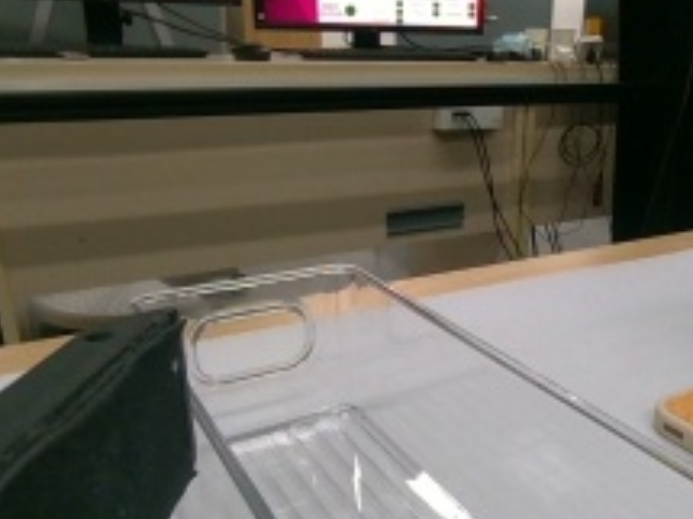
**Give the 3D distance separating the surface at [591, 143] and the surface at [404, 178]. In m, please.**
0.55 meters

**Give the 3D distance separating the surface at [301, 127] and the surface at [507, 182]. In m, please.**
0.56 meters

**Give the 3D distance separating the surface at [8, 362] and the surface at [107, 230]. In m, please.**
1.01 meters

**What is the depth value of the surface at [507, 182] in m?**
1.74 meters

